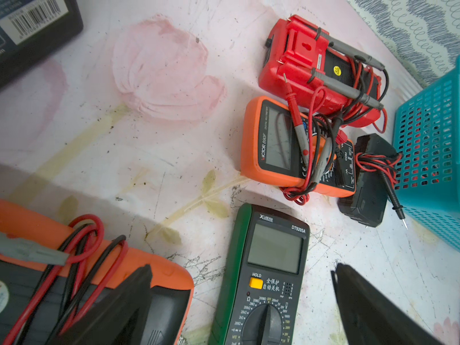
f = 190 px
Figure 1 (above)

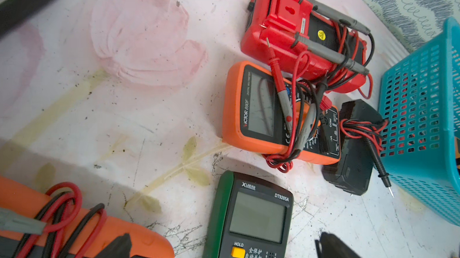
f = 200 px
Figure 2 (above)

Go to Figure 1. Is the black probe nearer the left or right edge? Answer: Right
